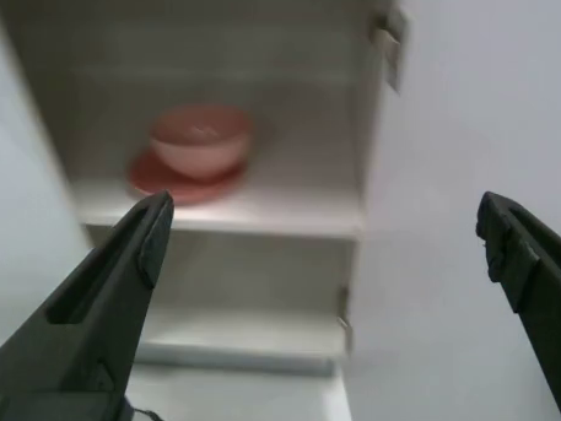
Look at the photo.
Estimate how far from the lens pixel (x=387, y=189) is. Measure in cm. From where the picture was taken, pixel (x=387, y=189) is about 39.5 centimetres away.
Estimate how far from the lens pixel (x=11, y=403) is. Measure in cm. From where the picture was taken, pixel (x=11, y=403) is about 6.2 centimetres away.
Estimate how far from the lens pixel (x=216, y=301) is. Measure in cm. From where the picture was taken, pixel (x=216, y=301) is about 74.4 centimetres away.
